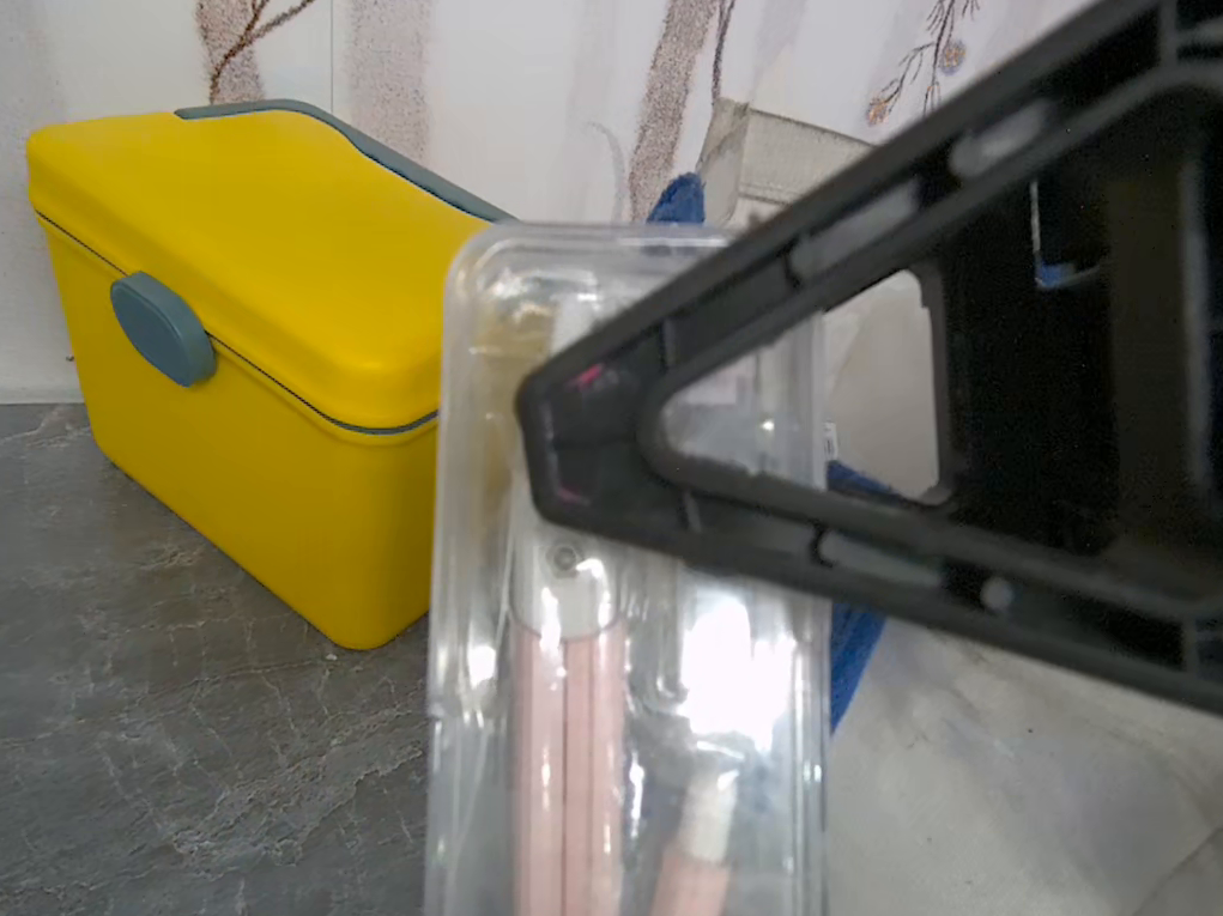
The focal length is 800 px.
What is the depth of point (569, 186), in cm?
52.8
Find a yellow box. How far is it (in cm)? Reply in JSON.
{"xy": [246, 234], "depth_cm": 30.8}
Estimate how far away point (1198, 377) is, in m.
0.07
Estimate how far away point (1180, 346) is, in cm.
6.6
